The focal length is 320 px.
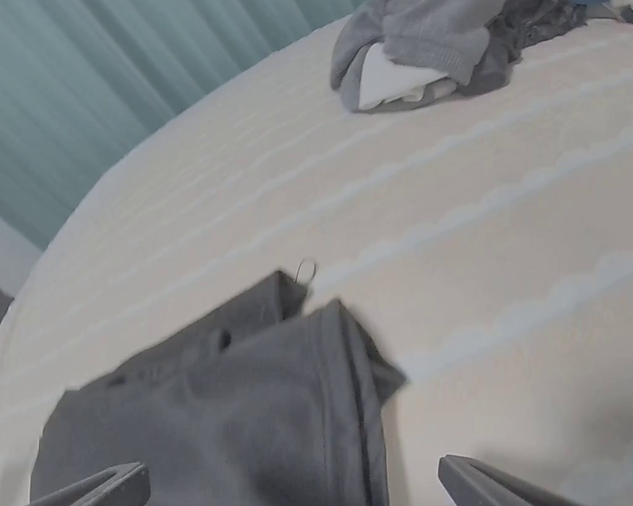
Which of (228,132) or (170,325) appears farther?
(228,132)

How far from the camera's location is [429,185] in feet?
0.724

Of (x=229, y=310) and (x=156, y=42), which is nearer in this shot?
(x=229, y=310)

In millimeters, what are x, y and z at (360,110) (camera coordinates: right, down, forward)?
(49, -154, 338)

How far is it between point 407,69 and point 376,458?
0.310m

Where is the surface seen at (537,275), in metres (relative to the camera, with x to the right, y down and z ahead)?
(0.109, 0.008, 0.143)

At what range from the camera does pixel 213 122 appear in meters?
0.702

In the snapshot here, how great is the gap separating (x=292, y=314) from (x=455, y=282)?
0.095 metres

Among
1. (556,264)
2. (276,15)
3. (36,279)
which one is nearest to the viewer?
(556,264)

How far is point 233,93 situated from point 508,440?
0.969m

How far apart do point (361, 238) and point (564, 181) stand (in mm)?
134

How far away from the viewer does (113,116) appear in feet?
4.836

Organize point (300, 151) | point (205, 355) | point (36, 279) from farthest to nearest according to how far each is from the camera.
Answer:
1. point (36, 279)
2. point (300, 151)
3. point (205, 355)

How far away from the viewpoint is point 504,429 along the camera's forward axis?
0.105 m

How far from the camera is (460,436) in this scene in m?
0.111

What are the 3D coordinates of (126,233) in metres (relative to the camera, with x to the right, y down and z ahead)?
(-0.316, -0.041, 0.484)

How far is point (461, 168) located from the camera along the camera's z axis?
21.8 centimetres

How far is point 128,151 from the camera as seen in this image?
1624 mm

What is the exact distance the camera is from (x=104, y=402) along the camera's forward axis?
199 millimetres

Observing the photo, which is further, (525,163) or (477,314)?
(525,163)

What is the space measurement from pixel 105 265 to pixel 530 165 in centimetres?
54.4

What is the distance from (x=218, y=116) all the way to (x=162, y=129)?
2.133ft

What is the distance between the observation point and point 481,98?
26.7 centimetres
